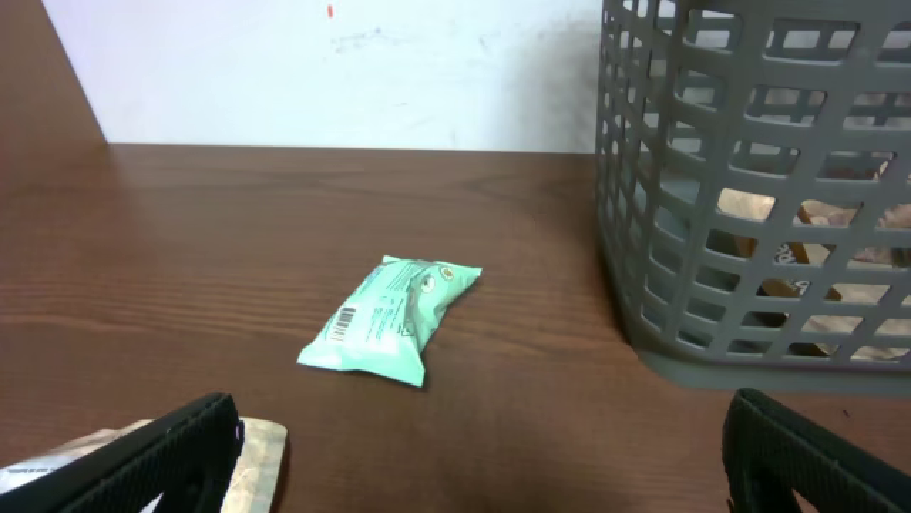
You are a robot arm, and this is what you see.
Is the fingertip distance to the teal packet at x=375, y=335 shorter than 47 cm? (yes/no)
Yes.
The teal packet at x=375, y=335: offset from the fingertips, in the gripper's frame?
Left 5.2 cm / down 10.1 cm / forward 17.0 cm.
